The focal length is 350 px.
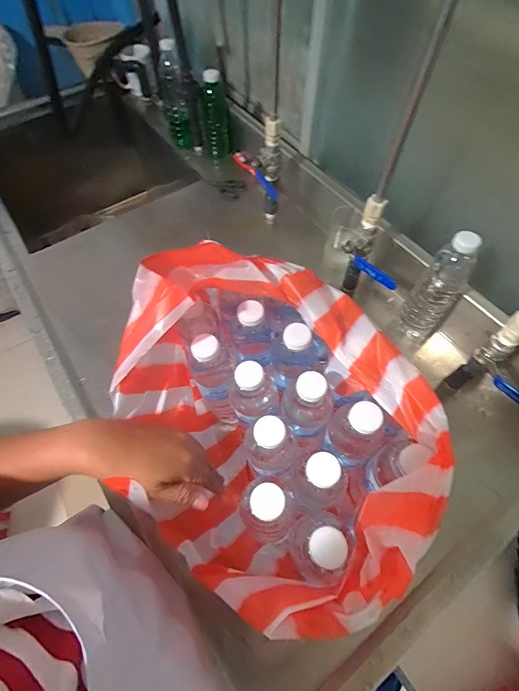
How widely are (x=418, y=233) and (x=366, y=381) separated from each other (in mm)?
425

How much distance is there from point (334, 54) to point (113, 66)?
74.2 centimetres

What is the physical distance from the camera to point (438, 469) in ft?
0.976

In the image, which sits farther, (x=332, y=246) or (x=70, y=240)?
(x=70, y=240)

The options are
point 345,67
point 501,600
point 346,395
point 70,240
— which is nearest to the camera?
point 346,395

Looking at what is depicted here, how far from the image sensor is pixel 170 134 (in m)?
0.943

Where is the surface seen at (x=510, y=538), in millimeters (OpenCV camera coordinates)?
(333, 257, 467)

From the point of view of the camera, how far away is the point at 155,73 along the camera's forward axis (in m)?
1.005

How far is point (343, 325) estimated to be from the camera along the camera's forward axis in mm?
397

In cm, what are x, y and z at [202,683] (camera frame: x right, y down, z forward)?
(-4.5, 27.0, 27.9)

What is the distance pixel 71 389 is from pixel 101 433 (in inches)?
13.12

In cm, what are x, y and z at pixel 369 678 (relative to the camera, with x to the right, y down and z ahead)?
(12.7, 38.3, 40.3)

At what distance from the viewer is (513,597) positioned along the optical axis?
45.5 cm

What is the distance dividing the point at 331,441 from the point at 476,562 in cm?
27.4

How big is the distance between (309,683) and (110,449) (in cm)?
36.3

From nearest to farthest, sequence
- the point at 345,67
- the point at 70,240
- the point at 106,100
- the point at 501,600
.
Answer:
1. the point at 501,600
2. the point at 345,67
3. the point at 70,240
4. the point at 106,100

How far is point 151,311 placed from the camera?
1.156ft

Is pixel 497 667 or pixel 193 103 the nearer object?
pixel 497 667

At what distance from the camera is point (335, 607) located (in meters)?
0.289

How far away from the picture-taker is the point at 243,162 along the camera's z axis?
34.48 inches

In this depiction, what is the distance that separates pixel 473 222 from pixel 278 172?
368 mm

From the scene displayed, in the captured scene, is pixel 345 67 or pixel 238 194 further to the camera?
pixel 238 194

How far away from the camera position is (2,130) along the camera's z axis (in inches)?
47.51
